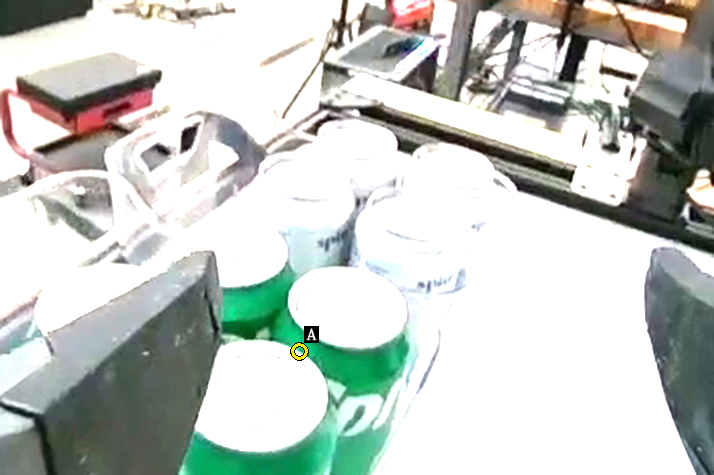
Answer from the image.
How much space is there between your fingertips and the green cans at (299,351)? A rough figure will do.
19 centimetres
